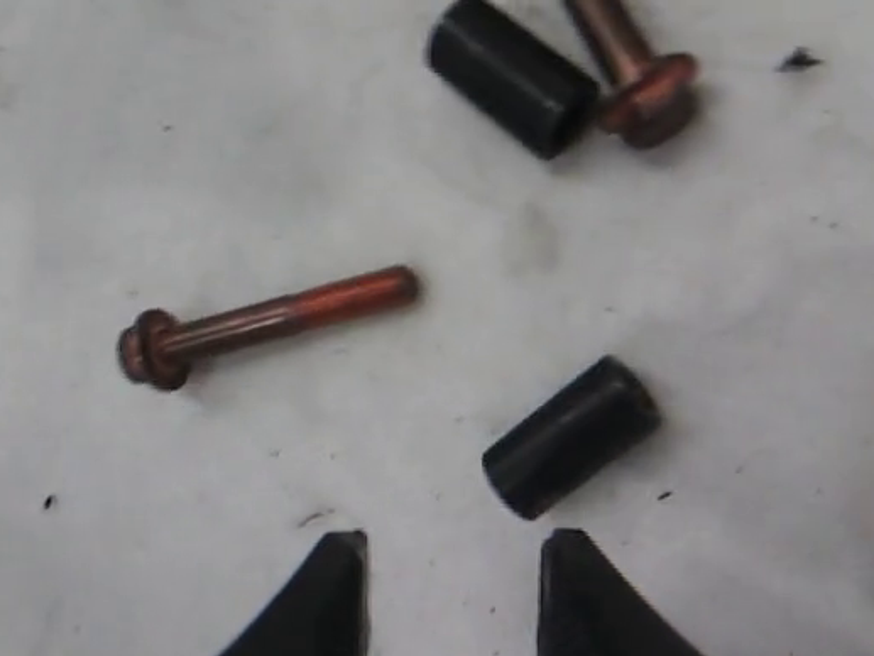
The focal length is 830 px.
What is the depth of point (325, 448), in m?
0.199
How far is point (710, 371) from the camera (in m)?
0.169
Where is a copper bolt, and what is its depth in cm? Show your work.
Location: (158, 347)
Opposite edges: (119, 357), (402, 307)
Size in pixels = √((402 − 119)² + (357 − 307)²) = 287 px
Physical size ≈ 7.0 cm
Distance = focal length × physical size ÷ size in pixels = 830 × 7.0 ÷ 287 = 20.2 cm
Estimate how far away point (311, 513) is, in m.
0.201
